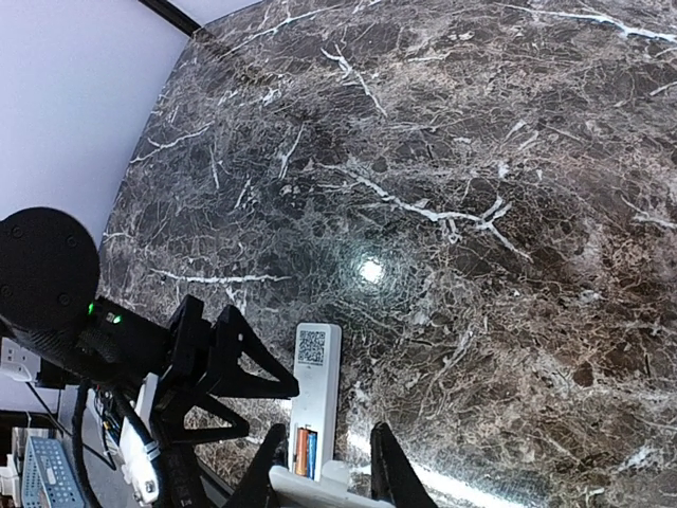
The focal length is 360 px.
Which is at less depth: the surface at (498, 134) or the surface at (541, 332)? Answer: The surface at (541, 332) is nearer the lens.
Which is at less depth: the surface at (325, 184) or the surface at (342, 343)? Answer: The surface at (342, 343) is nearer the lens.
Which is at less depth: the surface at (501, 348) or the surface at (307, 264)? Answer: The surface at (501, 348) is nearer the lens.
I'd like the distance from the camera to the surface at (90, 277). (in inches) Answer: The depth is 5.3 inches.
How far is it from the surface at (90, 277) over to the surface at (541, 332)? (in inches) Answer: About 10.7 inches.
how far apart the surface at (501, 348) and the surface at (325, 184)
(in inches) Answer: Just about 8.9 inches.
